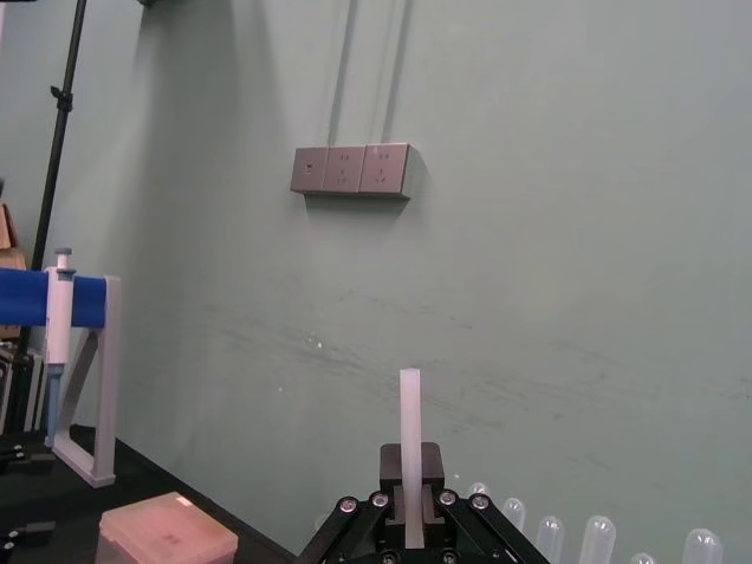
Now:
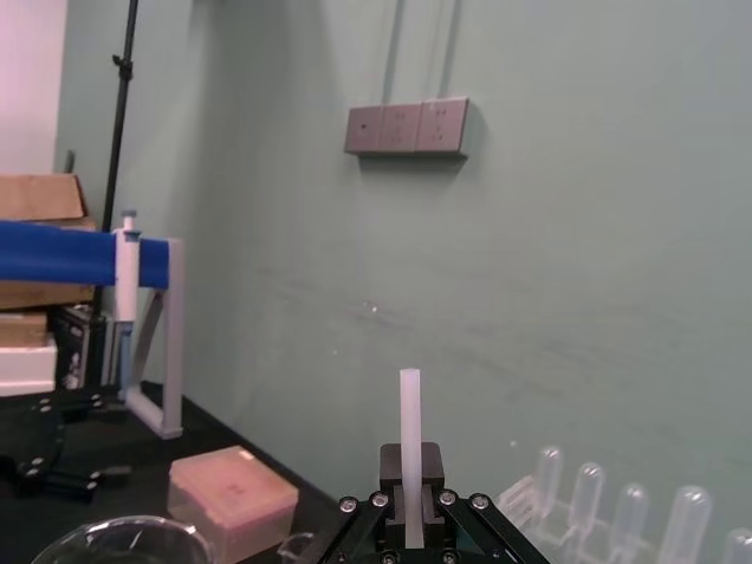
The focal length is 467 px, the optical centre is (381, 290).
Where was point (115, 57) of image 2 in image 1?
[53, 88]
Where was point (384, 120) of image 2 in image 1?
[330, 161]
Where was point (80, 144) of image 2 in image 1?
[11, 173]
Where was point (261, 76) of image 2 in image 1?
[208, 113]
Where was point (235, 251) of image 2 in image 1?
[178, 287]
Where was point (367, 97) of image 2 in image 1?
[312, 138]
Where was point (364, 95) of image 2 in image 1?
[310, 136]
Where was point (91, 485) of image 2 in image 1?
[8, 545]
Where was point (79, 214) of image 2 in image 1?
[7, 245]
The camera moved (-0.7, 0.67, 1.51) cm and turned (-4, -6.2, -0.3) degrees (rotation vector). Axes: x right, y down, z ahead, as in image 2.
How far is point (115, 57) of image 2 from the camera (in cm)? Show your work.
Match in image 1: (53, 88)
Lens distortion: small
Corrected for the turn = (53, 88) rotated by (4, 6.2, 0.3) degrees = (116, 62)
Shift in y = 62 - 57 = 5 px, too small to triangulate
Estimated depth: about 100.2 cm
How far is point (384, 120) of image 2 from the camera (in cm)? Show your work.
Match in image 1: (330, 161)
Lens distortion: small
Corrected for the turn = (330, 161) rotated by (4, 6.2, 0.3) degrees = (381, 126)
Shift in y = 126 - 120 = 6 px, too small to triangulate
Estimated depth: about 85.0 cm
